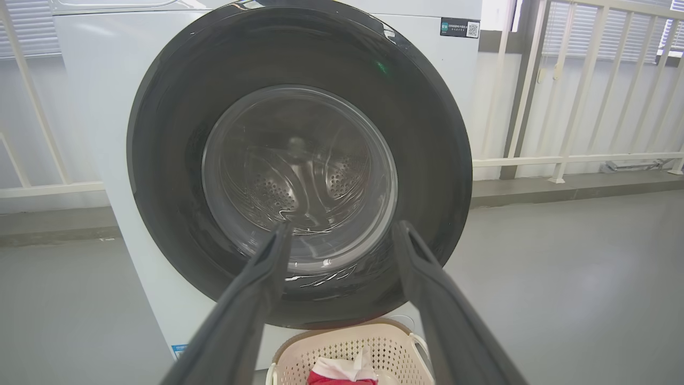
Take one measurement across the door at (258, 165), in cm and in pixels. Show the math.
Actual size: about 46.1 cm
Edge pixels: (127, 169), (470, 160)
Apparent size = sqrt((470 - 127)^2 + (169 - 160)^2) = 343 px
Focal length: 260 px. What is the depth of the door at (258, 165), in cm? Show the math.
Depth = focal length * actual size / apparent size = 260 * 46.1 / 343 = 34.9 cm
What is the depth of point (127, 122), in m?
0.36
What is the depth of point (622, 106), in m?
1.47
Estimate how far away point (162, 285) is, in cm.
45.6
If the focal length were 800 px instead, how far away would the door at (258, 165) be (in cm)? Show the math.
Depth = focal length * actual size / apparent size = 800 * 46.1 / 343 = 107.5 cm
